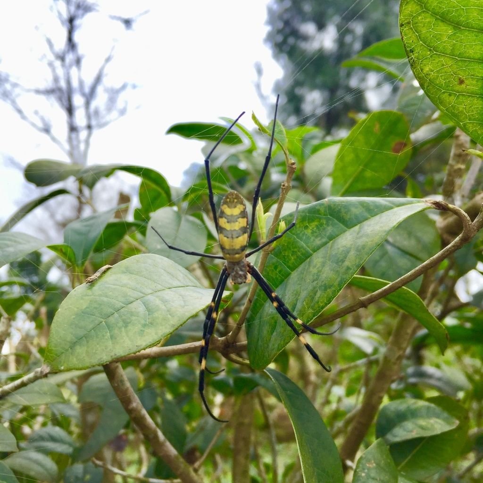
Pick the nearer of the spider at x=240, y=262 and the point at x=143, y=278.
point at x=143, y=278
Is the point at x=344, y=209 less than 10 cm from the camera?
No.
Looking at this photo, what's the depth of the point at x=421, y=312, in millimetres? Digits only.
158
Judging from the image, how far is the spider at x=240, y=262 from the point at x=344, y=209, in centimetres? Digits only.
6.0
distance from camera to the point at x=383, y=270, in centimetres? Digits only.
17.9
